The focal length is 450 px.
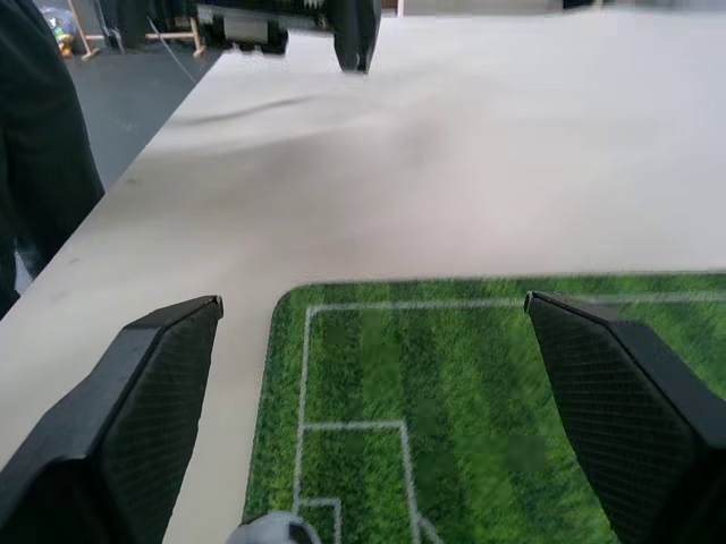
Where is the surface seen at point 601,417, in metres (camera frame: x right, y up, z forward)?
(0.041, -0.025, 0.074)

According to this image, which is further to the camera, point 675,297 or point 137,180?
point 137,180

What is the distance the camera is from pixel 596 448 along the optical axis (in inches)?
3.00

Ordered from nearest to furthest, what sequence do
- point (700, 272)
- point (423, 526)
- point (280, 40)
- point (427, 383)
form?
point (423, 526) < point (427, 383) < point (700, 272) < point (280, 40)

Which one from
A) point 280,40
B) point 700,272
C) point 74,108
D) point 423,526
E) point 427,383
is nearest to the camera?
point 423,526

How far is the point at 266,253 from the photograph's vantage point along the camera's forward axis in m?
0.188

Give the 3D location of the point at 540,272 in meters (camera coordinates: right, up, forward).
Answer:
(0.071, -0.001, 0.172)

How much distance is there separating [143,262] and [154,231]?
0.072 ft

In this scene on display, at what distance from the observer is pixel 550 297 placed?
0.316 ft

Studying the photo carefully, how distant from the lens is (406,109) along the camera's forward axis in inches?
11.73

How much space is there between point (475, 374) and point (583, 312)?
6.0cm

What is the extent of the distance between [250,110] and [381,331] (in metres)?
0.222

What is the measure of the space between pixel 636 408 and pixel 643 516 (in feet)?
0.051

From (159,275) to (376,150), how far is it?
0.453ft

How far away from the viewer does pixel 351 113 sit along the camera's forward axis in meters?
0.298

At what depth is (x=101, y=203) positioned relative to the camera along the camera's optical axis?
0.738ft

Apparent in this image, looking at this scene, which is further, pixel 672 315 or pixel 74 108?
pixel 74 108

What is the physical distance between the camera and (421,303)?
161mm

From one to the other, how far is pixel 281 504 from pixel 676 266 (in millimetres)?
167

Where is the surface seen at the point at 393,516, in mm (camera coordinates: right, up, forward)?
(9, -60, 108)

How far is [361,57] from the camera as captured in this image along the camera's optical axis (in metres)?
0.152

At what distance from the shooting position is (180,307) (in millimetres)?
90

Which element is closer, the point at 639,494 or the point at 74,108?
the point at 639,494
